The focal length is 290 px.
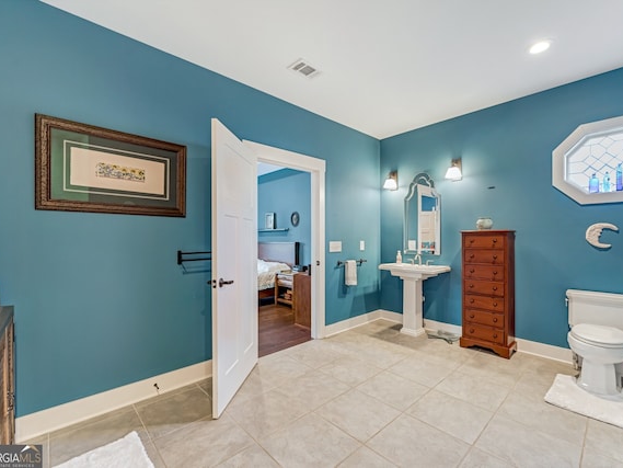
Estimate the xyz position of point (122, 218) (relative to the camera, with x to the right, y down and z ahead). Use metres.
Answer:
(-1.44, -0.12, 2.28)

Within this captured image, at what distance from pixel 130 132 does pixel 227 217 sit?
99 cm

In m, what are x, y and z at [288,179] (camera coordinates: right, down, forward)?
(-0.47, -1.16, 6.16)

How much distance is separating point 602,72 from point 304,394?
13.1 feet

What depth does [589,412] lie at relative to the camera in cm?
201

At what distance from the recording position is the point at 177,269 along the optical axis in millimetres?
2531

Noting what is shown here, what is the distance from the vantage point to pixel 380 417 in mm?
2061

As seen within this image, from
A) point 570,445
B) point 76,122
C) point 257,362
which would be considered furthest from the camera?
point 257,362

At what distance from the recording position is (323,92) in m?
3.13

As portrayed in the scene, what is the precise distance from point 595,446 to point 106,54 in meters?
4.22

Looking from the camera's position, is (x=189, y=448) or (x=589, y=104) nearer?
(x=189, y=448)

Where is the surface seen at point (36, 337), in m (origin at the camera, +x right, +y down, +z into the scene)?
(-1.79, 0.67, 1.97)

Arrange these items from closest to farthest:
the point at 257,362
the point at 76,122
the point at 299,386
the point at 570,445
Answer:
1. the point at 570,445
2. the point at 76,122
3. the point at 299,386
4. the point at 257,362

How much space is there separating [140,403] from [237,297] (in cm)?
104

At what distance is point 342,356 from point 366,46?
2.96 meters

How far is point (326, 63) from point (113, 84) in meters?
1.72

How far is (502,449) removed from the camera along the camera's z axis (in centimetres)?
170

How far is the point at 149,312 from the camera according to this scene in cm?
239

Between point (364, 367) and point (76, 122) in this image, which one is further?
point (364, 367)

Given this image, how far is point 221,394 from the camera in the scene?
7.05 ft

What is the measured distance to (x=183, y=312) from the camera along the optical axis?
2.57 m

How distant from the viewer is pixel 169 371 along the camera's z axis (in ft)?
8.18

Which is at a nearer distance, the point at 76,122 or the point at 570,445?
the point at 570,445
